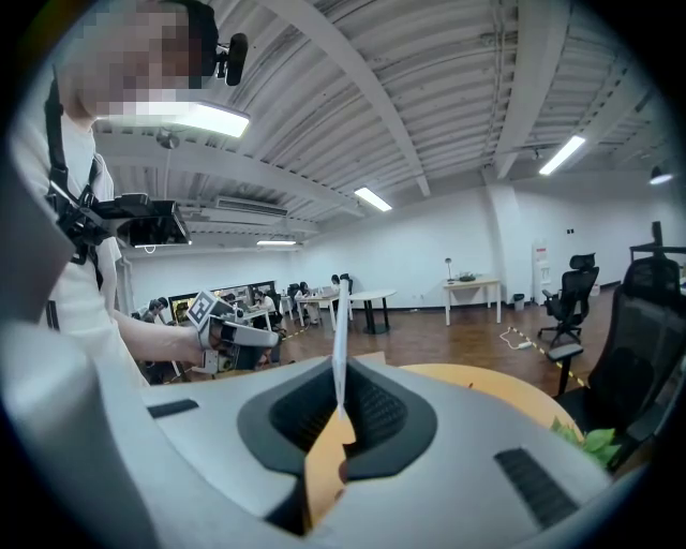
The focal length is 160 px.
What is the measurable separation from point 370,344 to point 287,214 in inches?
148.31

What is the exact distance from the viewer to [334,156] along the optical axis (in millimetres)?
2139

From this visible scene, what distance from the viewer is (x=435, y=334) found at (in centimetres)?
246.2

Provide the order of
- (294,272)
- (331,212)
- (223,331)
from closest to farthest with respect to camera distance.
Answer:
(223,331)
(331,212)
(294,272)

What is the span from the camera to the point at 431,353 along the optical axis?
6.431ft

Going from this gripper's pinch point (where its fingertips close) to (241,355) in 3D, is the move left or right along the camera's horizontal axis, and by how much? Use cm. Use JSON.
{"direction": "left", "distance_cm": 18.5}

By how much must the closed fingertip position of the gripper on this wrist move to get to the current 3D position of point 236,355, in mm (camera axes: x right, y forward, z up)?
(-195, 152, -107)

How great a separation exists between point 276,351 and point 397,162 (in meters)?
3.518

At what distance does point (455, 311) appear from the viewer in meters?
3.160

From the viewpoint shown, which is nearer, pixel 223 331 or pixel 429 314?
pixel 223 331

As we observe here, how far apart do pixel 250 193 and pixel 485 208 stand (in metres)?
4.843

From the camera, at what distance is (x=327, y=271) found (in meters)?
5.370

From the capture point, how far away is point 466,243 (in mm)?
3019

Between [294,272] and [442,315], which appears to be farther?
[294,272]

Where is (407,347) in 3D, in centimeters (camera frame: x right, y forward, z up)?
(103.2, 227.5, -117.7)

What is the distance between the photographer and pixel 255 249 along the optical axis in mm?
4819

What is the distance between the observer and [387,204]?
286.1 cm

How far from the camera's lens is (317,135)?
166.3cm

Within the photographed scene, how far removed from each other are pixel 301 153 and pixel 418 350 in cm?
331.5

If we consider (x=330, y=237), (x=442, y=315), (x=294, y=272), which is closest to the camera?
(x=442, y=315)

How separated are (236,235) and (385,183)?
182.24 inches

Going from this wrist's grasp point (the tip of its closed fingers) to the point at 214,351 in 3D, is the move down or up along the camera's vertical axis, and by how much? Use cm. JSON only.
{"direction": "down", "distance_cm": 8.0}

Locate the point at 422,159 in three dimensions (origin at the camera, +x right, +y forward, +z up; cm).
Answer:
(144.6, 234.7, 201.1)

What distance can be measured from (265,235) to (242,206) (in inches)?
122.55

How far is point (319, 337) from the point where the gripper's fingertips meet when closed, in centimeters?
360.0

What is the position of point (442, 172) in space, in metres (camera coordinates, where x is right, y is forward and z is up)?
(2.132, 2.772, 2.125)

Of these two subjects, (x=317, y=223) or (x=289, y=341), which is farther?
(x=317, y=223)
